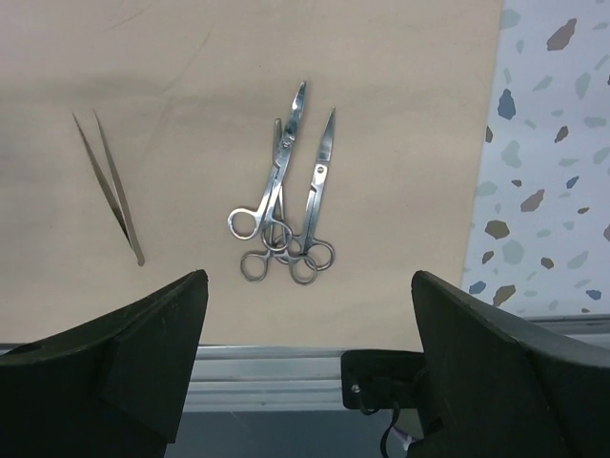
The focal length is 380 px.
> distance from camera to the spot at (199,223)? Don't use digits.
three hundred seventeen millimetres
> how far the spot at (462,149) from the spot at (212,273)
Don't use digits.
two hundred thirty-three millimetres
> How much distance separates the camera from the spot at (141,395)? Don't use digits.
ninety-two millimetres
> Please estimate how far the spot at (298,351) lies from the spot at (140,248). Don't use digits.
one hundred seventy-seven millimetres
> Using depth, how far is the spot at (199,223) from the spot at (141,395)? Don't use digits.
two hundred thirty-seven millimetres
> I need to know if the spot at (298,351) is closer than 900 millimetres to the camera.
yes
